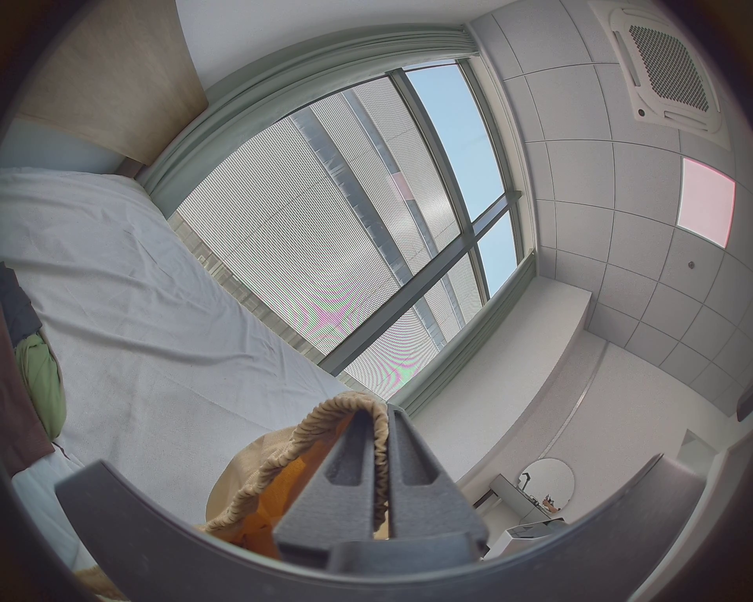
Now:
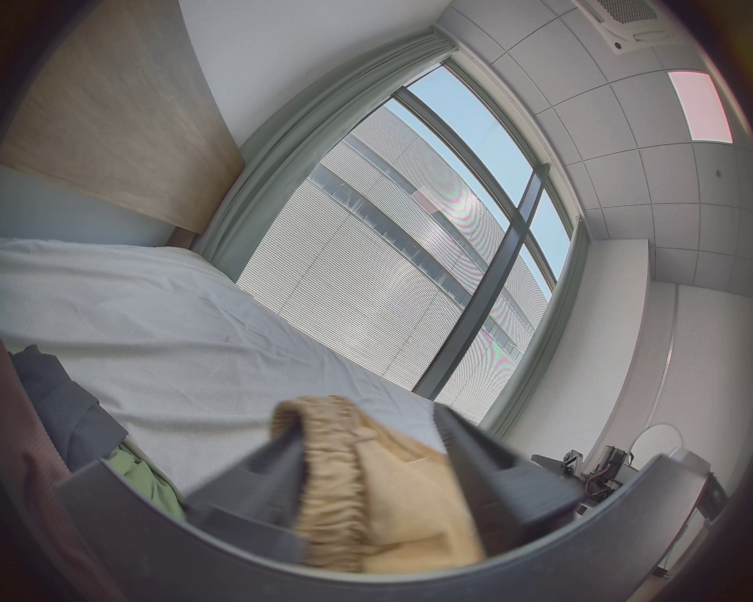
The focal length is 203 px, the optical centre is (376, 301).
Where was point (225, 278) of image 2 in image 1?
[157, 213]
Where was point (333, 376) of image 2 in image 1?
[226, 328]
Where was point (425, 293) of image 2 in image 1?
[351, 273]
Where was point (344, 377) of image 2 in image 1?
[239, 331]
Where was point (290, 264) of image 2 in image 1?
[223, 212]
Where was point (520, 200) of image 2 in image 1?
[479, 215]
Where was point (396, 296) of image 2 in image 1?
[320, 268]
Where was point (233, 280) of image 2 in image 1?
[165, 216]
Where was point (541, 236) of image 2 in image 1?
[485, 254]
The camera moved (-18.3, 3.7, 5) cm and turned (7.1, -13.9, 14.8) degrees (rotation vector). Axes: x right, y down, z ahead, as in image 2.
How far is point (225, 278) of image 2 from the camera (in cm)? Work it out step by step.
In image 1: (157, 213)
Lens distortion: too large to triangulate
Estimated depth ≈ 75.4 cm
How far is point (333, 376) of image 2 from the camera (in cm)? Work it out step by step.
In image 1: (226, 328)
Lens distortion: too large to triangulate
Estimated depth ≈ 66.0 cm
